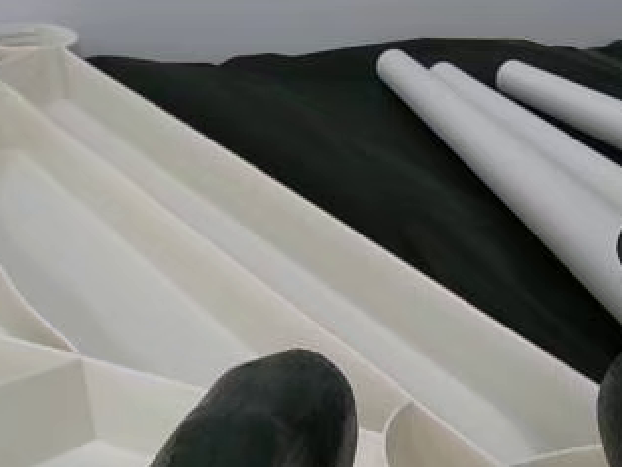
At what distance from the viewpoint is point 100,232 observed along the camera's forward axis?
350 millimetres

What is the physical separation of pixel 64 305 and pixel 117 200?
0.062 metres

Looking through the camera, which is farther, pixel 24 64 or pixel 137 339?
pixel 24 64

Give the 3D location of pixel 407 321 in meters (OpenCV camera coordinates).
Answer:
(0.036, 0.032, 0.291)

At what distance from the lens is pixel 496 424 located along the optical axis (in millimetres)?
257

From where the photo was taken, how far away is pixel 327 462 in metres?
0.088

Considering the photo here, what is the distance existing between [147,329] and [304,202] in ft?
0.268

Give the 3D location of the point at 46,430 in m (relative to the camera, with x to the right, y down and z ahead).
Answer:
(-0.073, 0.055, 0.230)

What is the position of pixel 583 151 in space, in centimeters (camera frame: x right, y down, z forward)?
(14.2, -4.3, 41.2)

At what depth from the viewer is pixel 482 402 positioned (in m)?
0.266

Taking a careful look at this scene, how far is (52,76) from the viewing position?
488 millimetres

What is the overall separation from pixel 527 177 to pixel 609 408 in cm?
29.7

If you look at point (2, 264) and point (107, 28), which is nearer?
point (2, 264)

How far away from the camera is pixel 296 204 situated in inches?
13.14

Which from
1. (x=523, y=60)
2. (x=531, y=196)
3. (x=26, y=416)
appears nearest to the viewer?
(x=26, y=416)

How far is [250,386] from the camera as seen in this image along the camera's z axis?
0.085m

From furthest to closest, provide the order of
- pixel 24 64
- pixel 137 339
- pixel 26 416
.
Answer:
pixel 24 64 → pixel 137 339 → pixel 26 416

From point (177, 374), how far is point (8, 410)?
60 mm

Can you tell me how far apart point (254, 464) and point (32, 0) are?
0.554 m

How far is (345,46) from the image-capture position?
2.185 feet

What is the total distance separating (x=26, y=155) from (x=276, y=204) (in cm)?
13.5

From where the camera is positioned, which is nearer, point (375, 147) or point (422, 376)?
point (422, 376)

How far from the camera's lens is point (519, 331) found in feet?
0.983
